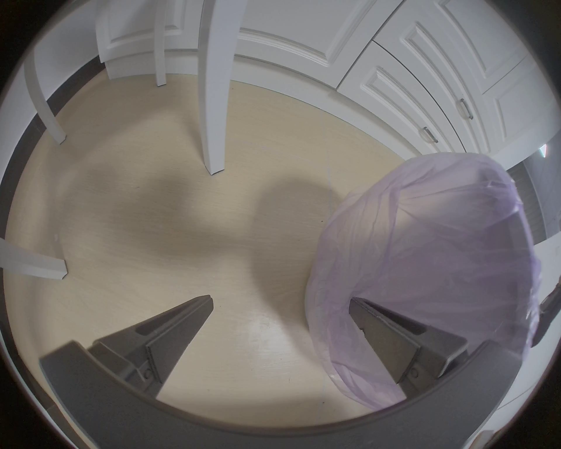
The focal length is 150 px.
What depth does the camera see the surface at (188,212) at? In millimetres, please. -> Around 202 millimetres.
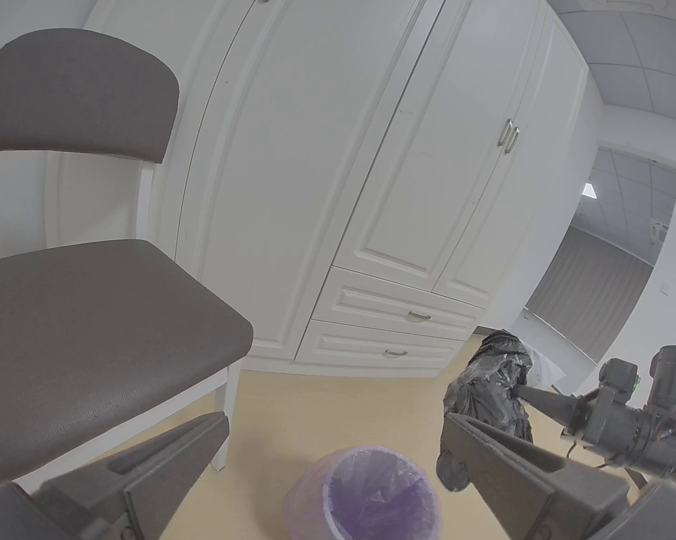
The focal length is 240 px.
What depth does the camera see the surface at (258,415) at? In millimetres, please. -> Around 594 millimetres.
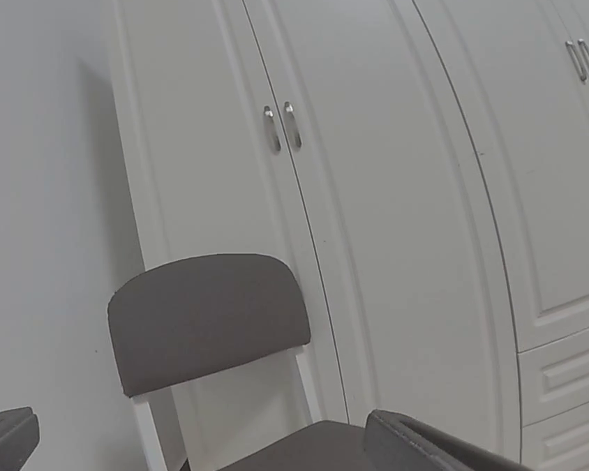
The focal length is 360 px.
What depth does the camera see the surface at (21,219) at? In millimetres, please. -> Around 667 millimetres.
